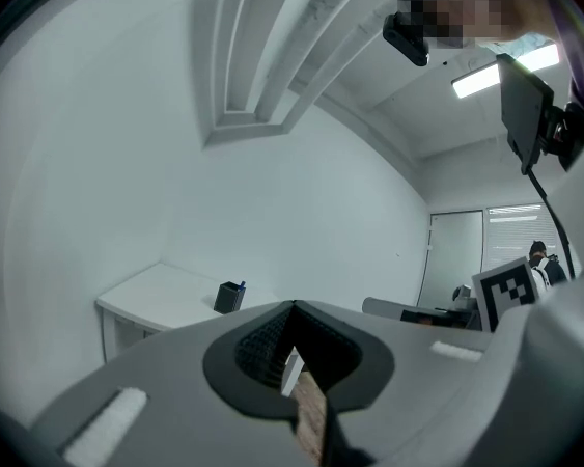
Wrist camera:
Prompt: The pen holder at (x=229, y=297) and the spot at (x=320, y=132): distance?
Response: 146.5cm.

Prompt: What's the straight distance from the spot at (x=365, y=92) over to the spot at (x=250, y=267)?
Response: 261.2cm.

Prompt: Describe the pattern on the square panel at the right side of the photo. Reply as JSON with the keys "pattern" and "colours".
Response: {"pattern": "blocky checkered squares, like a fiducial marker", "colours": ["black", "white"]}

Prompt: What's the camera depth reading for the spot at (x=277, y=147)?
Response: 111.9cm.

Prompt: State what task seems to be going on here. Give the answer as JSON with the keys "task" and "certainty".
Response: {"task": "possibly handling items in or around a dark container with a gripper, though the exact action is not clear", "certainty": "low"}

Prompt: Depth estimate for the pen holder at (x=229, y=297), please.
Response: 59.1cm.

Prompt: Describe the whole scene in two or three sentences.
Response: A wide-angle view shows a white-walled room with a pale table in the corner, on which a dark holder stands with something blue sticking out of it. In the foreground is a large grey surface with a dark, mesh-sided container on it and parts of the gripper at the edges. To the right are a panel with a black-and-white marker, a door, window blinds and a person in dark headwear in the background.

